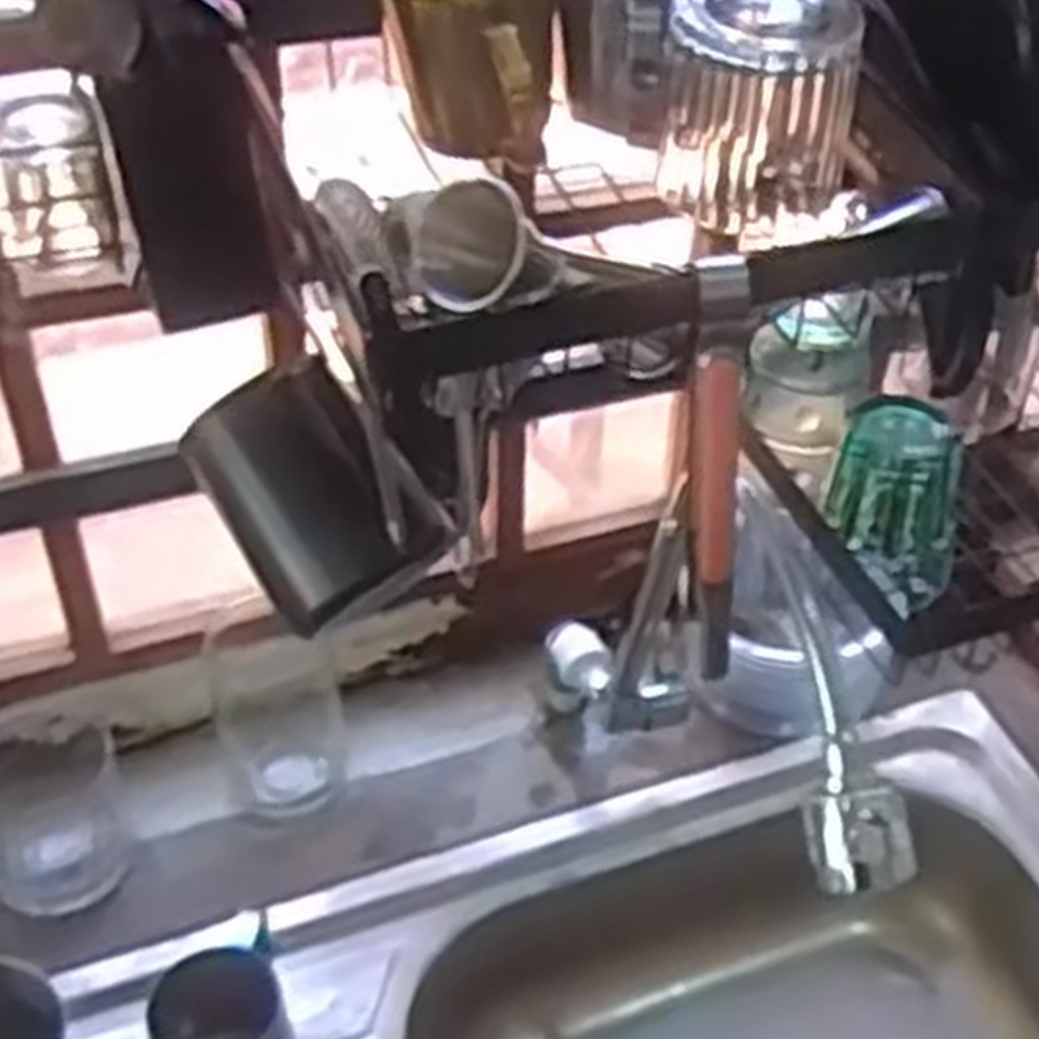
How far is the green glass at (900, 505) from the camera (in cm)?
83.4
